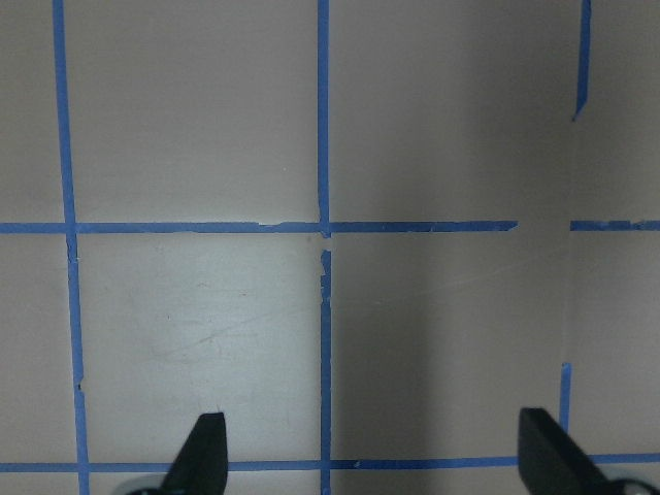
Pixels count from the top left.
Operator: If I drew a straight line from point column 406, row 272 to point column 46, row 56, how long would it be, in m? Answer in JSON.
Robot: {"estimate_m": 0.389}
Operator: How far from point column 627, row 132 is point column 353, row 76, in m? Answer in JSON.
Robot: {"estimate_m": 0.267}
Operator: How far does point column 44, row 292 sit from point column 565, row 189, in m? Answer in JSON.
Robot: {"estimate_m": 0.509}
Operator: Please tell me the depth of point column 353, row 76 as seen from the camera. Give it in m. Answer in JSON.
Robot: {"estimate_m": 0.442}
Operator: How far off is point column 278, row 188 from whoever took this picture, in m? Answer in JSON.
Robot: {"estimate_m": 0.451}
Operator: What's the depth of point column 565, row 189 in this frame, in m? Answer in JSON.
Robot: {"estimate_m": 0.458}
Operator: From where this photo was taken, how far away is point column 406, row 272, in m? Answer in JSON.
Robot: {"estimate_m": 0.463}
